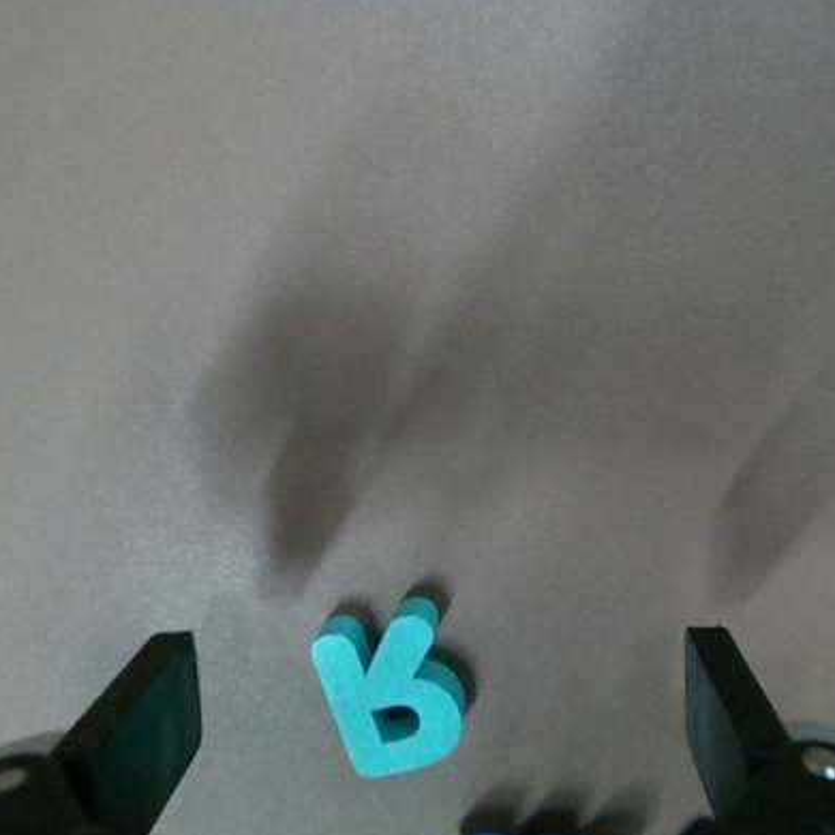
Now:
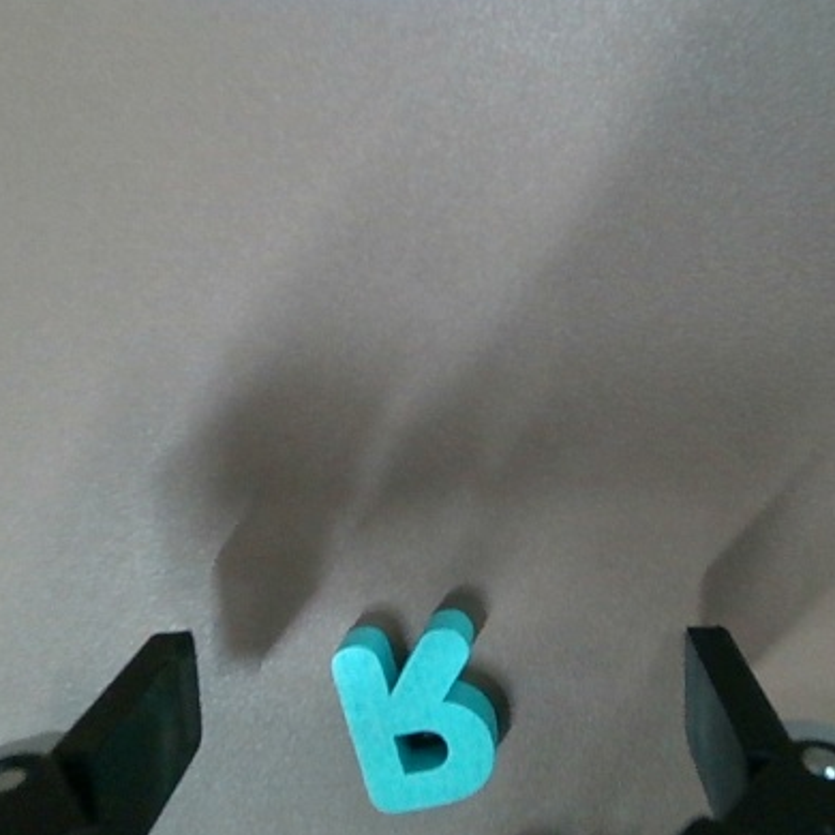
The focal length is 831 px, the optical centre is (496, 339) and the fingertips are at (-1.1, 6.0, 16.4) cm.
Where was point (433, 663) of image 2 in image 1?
[402, 646]
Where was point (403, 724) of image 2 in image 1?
[379, 700]
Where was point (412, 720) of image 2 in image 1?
[386, 696]
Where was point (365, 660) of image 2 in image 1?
[340, 646]
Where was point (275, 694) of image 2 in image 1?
[263, 678]
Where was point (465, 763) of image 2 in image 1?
[436, 731]
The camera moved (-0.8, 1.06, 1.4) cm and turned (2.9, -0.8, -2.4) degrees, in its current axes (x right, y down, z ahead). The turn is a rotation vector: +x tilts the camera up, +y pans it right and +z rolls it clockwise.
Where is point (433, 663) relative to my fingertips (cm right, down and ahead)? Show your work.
Same point in image 1: (402, 646)
Lens distortion: small
Corrected for the turn = (402, 646) rotated by (-2.9, 0.8, 2.4) degrees = (398, 690)
Parallax in x = 398 - 433 = -35 px
Pixels from centre = 398 - 496 = -98 px
Depth = (focal length * move right - pixels from centre * move ahead) / parallax = (831 * (-0.8) - (-98) * 1.4) / (-35) = (-664.8 - (-137.2)) / (-35) = -527.6 / (-35) = 15.1 cm
Right of the camera = (x - centre x) * depth / focal length = (433 - 496) * 15.1 / 831 = -1.1 cm
Down from the camera = (y - centre y) * depth / focal length = (663 - 339) * 15.1 / 831 = 5.9 cm
Offset = (right, down, depth) - fingertips = (-1.1, 5.9, 15.1) - (-1.1, 6.0, 16.4) = (0.0, -0.1, -1.3) cm
Between the fingers? yes
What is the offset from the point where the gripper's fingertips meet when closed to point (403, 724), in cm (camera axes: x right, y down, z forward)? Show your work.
Same point in image 1: (379, 700)
Lens distortion: small
Corrected for the turn = (379, 700) rotated by (-2.9, 0.8, 2.4) degrees = (372, 745)
Parallax in x = 372 - 403 = -31 px
Pixels from centre = 372 - 496 = -124 px
Depth = (focal length * move right - pixels from centre * move ahead) / parallax = (831 * (-0.8) - (-124) * 1.4) / (-31) = (-664.8 - (-173.6)) / (-31) = -491.2 / (-31) = 15.8 cm
Right of the camera = (x - centre x) * depth / focal length = (403 - 496) * 15.8 / 831 = -1.8 cm
Down from the camera = (y - centre y) * depth / focal length = (724 - 339) * 15.8 / 831 = 7.3 cm
Offset = (right, down, depth) - fingertips = (-1.8, 7.3, 15.8) - (-1.1, 6.0, 16.4) = (-0.7, 1.3, -0.6) cm
Between the fingers? maybe
